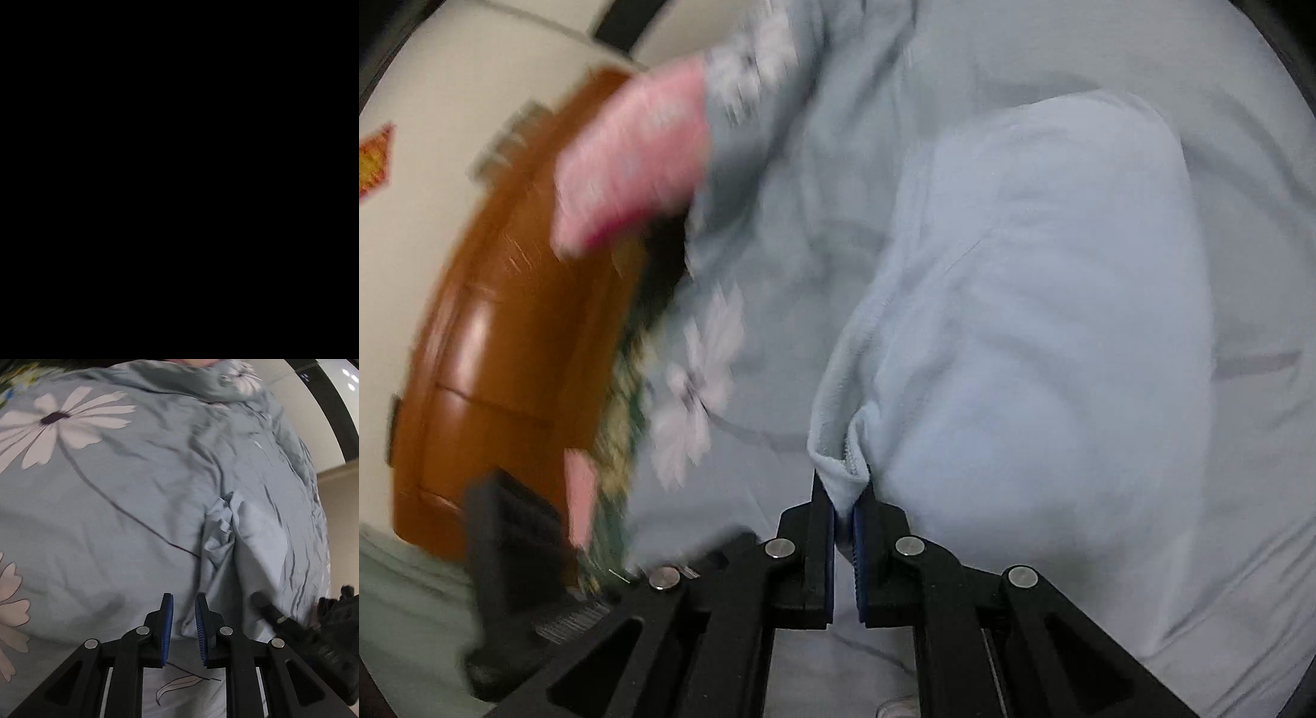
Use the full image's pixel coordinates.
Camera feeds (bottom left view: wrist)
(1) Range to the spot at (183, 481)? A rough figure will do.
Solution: about 234 millimeters
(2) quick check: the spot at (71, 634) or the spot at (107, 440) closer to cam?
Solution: the spot at (71, 634)
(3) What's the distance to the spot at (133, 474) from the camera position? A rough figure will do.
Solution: about 195 millimeters
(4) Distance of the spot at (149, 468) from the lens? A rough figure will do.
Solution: about 210 millimeters
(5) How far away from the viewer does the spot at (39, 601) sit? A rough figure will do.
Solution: about 104 millimeters
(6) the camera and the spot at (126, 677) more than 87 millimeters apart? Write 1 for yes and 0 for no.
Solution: 0
